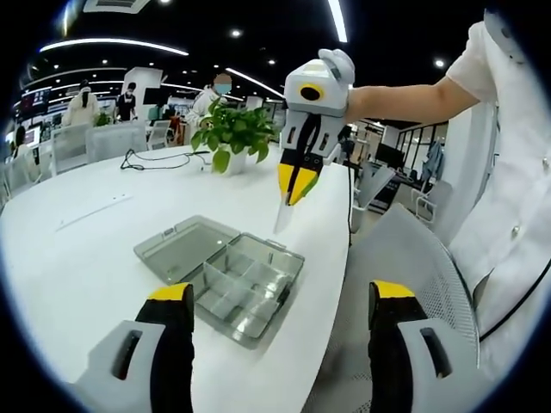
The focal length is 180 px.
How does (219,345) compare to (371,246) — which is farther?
(371,246)

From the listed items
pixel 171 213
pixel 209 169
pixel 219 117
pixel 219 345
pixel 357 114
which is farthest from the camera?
pixel 209 169

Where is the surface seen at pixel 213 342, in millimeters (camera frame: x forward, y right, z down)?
(156, -77, 160)

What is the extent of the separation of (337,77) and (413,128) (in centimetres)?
584.4

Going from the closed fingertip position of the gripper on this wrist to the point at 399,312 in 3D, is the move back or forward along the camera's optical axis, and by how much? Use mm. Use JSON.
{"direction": "back", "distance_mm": 55}

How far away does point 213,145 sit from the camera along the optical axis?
622 millimetres

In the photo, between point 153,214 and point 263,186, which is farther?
point 263,186

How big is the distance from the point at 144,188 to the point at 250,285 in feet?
1.519

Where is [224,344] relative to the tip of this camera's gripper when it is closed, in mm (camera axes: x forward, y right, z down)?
(42, -68, 103)

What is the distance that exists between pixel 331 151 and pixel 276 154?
4.167 ft

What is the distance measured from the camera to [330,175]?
43.59 inches

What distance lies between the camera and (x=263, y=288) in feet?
0.831

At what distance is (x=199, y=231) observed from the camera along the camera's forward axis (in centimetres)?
31.1

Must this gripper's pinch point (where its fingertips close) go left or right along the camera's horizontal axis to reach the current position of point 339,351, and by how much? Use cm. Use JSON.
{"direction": "right", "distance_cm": 7.4}

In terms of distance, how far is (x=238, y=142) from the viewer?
0.640 metres

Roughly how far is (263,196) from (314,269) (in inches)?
12.65

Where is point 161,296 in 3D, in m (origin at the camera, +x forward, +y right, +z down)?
(0.077, -0.067, 0.052)

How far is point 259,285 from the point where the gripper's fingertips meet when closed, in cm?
15.9

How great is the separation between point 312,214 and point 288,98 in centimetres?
38.3

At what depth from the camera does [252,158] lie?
1.080 meters

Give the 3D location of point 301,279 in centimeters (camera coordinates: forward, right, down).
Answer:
(28.9, 3.8, 12.5)

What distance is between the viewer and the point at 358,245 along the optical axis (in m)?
0.375

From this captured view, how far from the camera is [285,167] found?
216 mm

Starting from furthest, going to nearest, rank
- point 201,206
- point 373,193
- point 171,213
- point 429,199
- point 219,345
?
point 429,199, point 373,193, point 201,206, point 171,213, point 219,345

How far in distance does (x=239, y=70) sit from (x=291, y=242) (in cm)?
536.5

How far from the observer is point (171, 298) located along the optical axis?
7.8 centimetres

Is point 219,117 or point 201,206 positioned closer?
point 201,206
